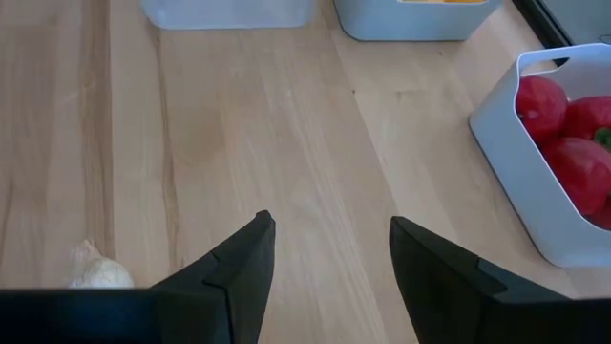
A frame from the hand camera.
Along the viewing direction, how far away is the spot at pixel 168,267? Answer in a sentence.
=> The spot at pixel 168,267 is at a depth of 23.3 centimeters.
What's the distance to the spot at pixel 13,56 from the camera position? Answer in a sentence.
=> The estimated depth of the spot at pixel 13,56 from the camera is 28.3 centimeters.
From where this photo was taken, how far away is the spot at pixel 480,239? Answer in a sentence.
=> In camera coordinates, the spot at pixel 480,239 has a depth of 28.7 centimeters.
